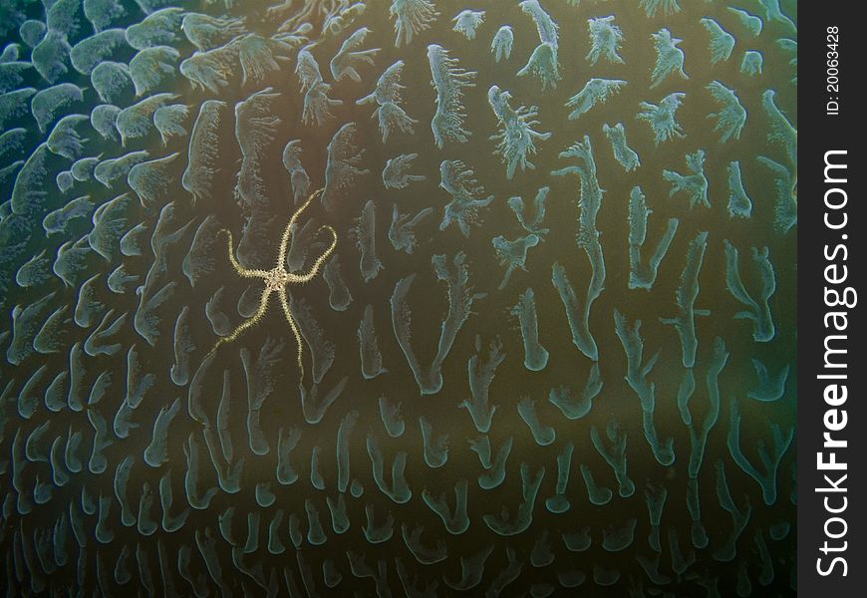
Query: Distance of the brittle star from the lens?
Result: 23.3 cm
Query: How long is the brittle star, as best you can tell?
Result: 5.0 cm
